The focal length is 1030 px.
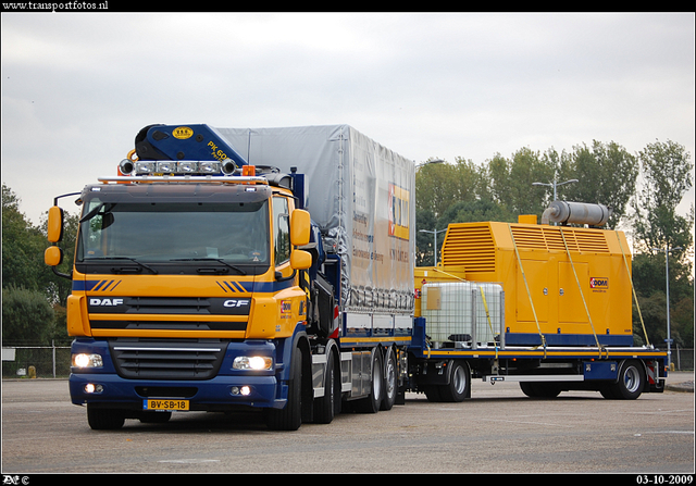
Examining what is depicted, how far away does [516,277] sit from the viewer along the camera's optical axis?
25.8m

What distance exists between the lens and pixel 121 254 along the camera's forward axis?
1341cm

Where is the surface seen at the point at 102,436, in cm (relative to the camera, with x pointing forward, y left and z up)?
(1334, 317, -251)

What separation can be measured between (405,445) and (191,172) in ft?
15.6

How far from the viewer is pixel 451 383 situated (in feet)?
77.7

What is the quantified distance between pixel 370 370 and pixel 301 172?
4.02 meters

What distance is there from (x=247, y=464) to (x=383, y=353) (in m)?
9.90

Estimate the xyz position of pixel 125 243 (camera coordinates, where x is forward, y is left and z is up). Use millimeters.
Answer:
(13469, 2905, 0)

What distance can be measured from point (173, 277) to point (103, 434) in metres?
2.38

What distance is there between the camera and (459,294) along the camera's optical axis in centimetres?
2438

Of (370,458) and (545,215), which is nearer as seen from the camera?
(370,458)

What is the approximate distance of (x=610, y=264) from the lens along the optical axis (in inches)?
1100

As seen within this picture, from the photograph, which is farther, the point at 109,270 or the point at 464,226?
the point at 464,226

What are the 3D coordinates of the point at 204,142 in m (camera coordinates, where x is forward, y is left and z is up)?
(15.56, 2.16, 1.51)

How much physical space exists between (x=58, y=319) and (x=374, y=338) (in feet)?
172

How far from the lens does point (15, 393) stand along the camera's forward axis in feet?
91.6

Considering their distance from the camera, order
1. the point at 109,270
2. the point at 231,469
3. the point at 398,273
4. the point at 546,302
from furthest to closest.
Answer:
1. the point at 546,302
2. the point at 398,273
3. the point at 109,270
4. the point at 231,469

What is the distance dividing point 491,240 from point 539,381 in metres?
3.73

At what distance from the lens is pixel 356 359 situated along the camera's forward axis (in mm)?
17719

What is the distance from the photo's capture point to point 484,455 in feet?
37.8

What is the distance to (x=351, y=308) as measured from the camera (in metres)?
17.2

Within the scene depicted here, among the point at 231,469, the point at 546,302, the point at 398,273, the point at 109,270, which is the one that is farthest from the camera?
the point at 546,302
